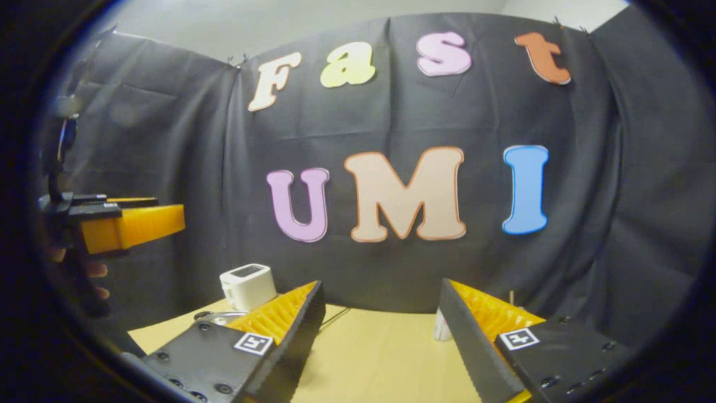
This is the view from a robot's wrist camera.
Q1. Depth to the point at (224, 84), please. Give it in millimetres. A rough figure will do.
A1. 977

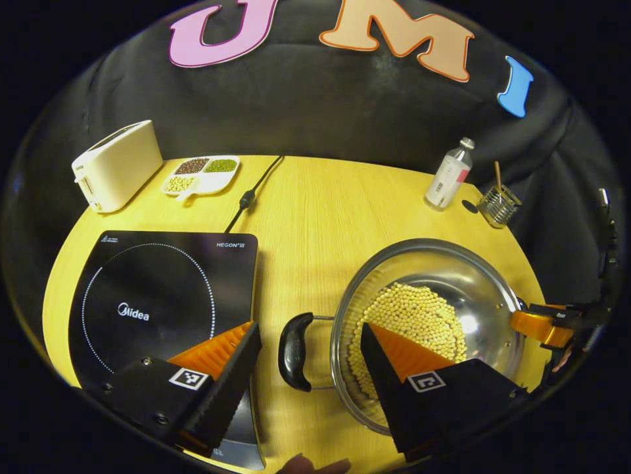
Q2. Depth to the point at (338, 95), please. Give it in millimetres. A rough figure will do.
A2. 349

